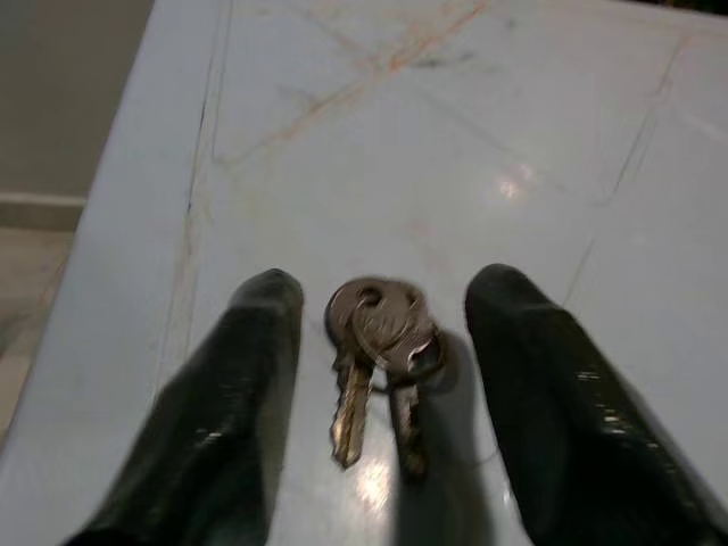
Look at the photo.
Distance of the surface at (695, 58) from the lens in cm? Use a full sentence.
Seen from the camera, the surface at (695, 58) lies at a depth of 26.4 centimeters.
So which is further, the surface at (93, 466) or the surface at (712, 126)? Use a full sentence.
Between the surface at (712, 126) and the surface at (93, 466), the one that lies farther from the camera is the surface at (712, 126).
Estimate the real-world distance between the surface at (93, 466) and the surface at (120, 216). I need it in cm. Use a full sentence.
The surface at (93, 466) and the surface at (120, 216) sit about 6.7 centimeters from each other.
Quick one: depth of the surface at (692, 374) in cm? Use a full sentence.
In this image, the depth of the surface at (692, 374) is roughly 12.5 centimeters.
Give the depth of the surface at (120, 216) relative to the camera. I need it in cm. Use a full sentence.
The surface at (120, 216) is at a depth of 12.6 centimeters.
Let me know how far beyond the surface at (364, 340) the surface at (629, 141) sits along the viewing direction. I need it in cm. Use a full sentence.
From the camera, the surface at (629, 141) is more distant than the surface at (364, 340) by 8.6 centimeters.
what is distance between the surface at (695, 58) and the surface at (712, 126)
I need it in cm. Use a full sentence.
The distance of the surface at (695, 58) from the surface at (712, 126) is about 7.7 centimeters.
